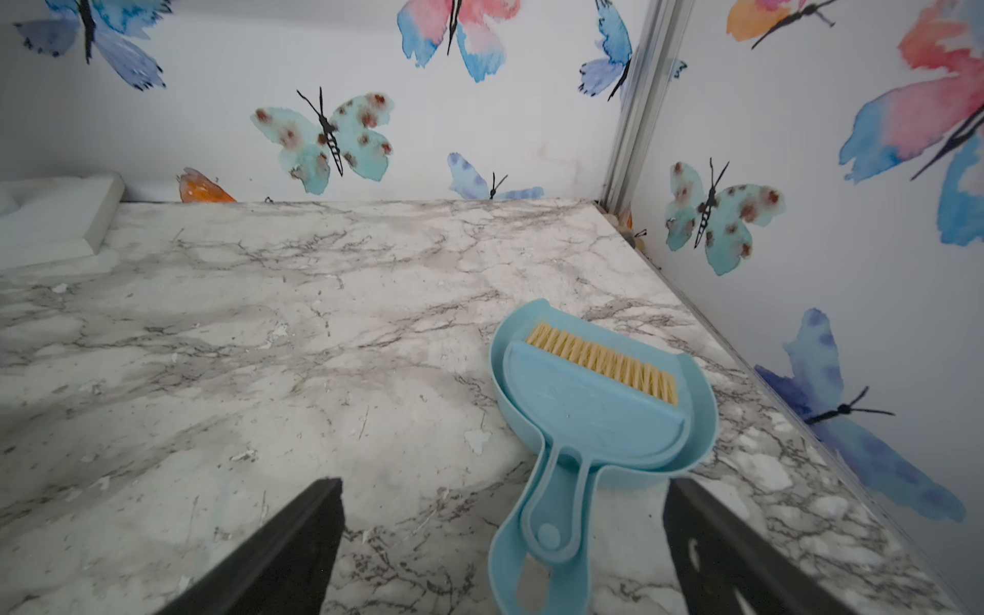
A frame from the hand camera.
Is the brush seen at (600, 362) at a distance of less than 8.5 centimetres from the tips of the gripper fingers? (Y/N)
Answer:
N.
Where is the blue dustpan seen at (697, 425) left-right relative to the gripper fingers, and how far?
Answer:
Measured left/right from the fingertips, the blue dustpan seen at (697, 425) sits 11.8 centimetres right.
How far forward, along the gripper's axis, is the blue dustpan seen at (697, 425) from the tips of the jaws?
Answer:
To be level with the blue dustpan seen at (697, 425), the gripper must still advance 9.1 centimetres.
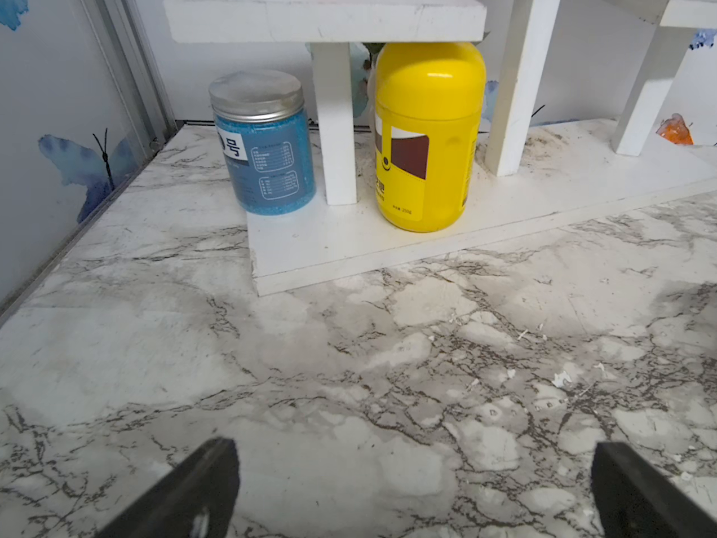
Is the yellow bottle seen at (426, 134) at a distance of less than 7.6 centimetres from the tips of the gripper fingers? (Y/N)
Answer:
N.
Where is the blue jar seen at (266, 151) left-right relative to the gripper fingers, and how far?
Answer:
Measured left/right from the fingertips, the blue jar seen at (266, 151) sits 10.1 centimetres left.
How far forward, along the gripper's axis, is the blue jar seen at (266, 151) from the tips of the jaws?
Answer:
To be level with the blue jar seen at (266, 151), the gripper must still advance 19.6 centimetres.
